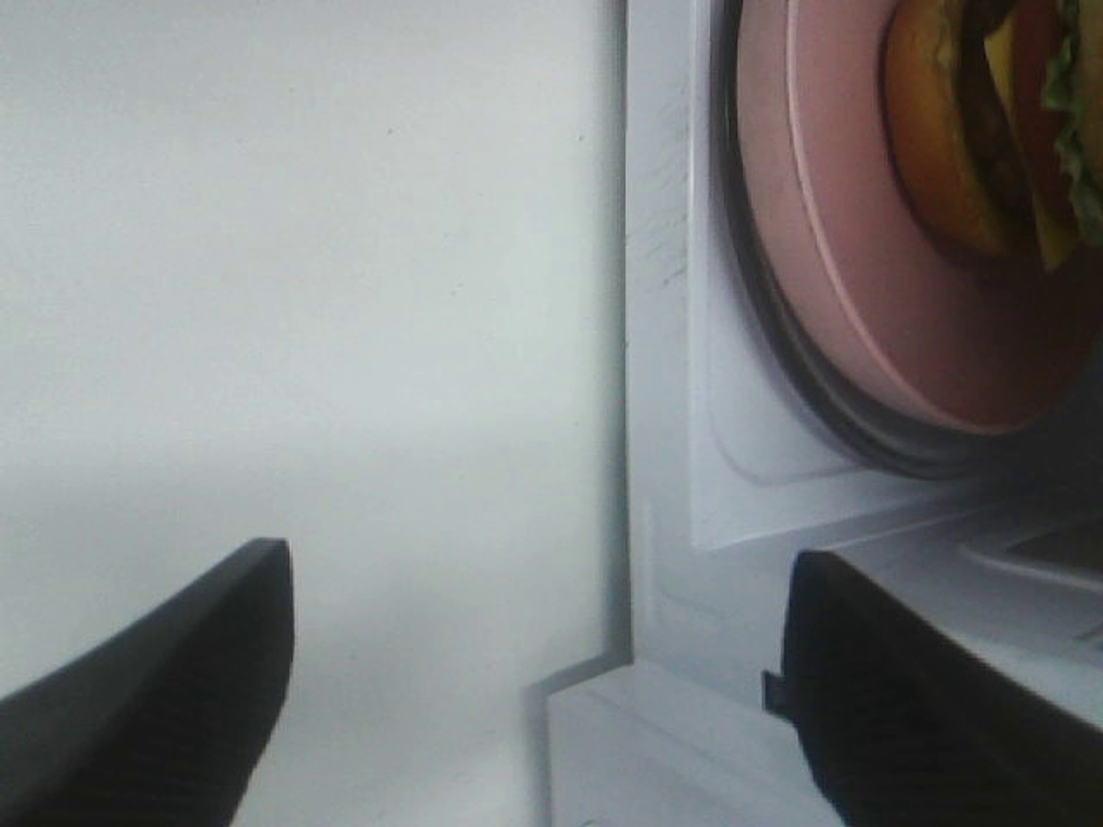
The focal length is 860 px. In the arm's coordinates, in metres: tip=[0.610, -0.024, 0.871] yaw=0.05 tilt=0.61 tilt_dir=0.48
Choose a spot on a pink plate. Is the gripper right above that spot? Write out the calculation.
Pink plate: at (967, 343)
Spot straight below the gripper: (284, 450)
Offset right in the image ≈ 0.207 m
Offset up in the image ≈ 0.024 m
Image right, in the arm's axes = (cos(yaw), sin(yaw)) = (cos(0.05), sin(0.05)) = (0.999, 0.050)
Image up, in the arm's axes = (-sin(yaw), cos(yaw)) = (-0.050, 0.999)
Move = offset right × image right + offset up × image up = 0.207 × (0.999, 0.050) + 0.024 × (-0.050, 0.999) = (0.206, 0.034) m
Target = tip + move = (0.610, -0.024) + (0.206, 0.034) = (0.816, 0.010) m
Length of the move = √(0.206² + 0.034²) = 0.209 m
Lined up (within 0.02 m)? 0.209 ≥ 0.02, so no
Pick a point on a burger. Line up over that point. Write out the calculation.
Burger: at (993, 81)
Spot straight below the gripper: (284, 450)
Offset right in the image ≈ 0.167 m
Offset up in the image ≈ 0.098 m
Image right, in the arm's axes = (cos(yaw), sin(yaw)) = (cos(0.05), sin(0.05)) = (0.999, 0.050)
Image up, in the arm's axes = (-sin(yaw), cos(yaw)) = (-0.050, 0.999)
Move = offset right × image right + offset up × image up = 0.167 × (0.999, 0.050) + 0.098 × (-0.050, 0.999) = (0.162, 0.106) m
Target = tip + move = (0.610, -0.024) + (0.162, 0.106) = (0.772, 0.082) m
Length of the move = √(0.162² + 0.106²) = 0.194 m
Already lined up (within 0.02 m)? 0.194 ≥ 0.02, so no
